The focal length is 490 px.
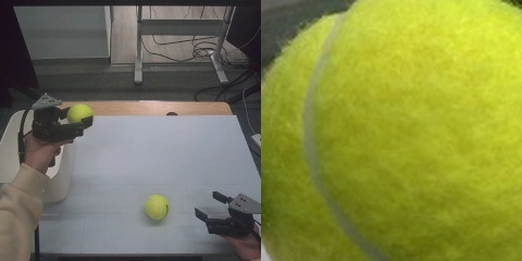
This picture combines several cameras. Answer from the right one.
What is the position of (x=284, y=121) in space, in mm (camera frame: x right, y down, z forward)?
(-19, -1, 86)

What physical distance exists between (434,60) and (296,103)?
25mm

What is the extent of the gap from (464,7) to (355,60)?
2.2 cm

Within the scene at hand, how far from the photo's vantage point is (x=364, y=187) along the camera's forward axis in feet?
0.25

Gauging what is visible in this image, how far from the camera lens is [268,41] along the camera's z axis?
170.4 centimetres

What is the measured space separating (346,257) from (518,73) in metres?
0.04

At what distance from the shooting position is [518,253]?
7.7 cm

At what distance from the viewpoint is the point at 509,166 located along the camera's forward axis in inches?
2.96

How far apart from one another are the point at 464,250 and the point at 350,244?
0.02m

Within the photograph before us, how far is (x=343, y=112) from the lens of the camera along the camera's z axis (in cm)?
7.8

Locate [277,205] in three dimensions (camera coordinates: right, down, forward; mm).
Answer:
(-20, 13, 87)

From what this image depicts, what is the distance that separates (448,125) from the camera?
0.07 metres

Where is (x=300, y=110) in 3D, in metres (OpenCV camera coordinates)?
(-0.015, -0.003, 0.084)

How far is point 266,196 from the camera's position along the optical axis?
0.09 metres

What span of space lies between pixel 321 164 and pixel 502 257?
32 millimetres

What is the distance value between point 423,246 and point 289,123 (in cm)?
3.1

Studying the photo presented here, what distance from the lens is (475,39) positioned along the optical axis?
0.08 metres

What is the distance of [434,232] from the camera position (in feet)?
0.24
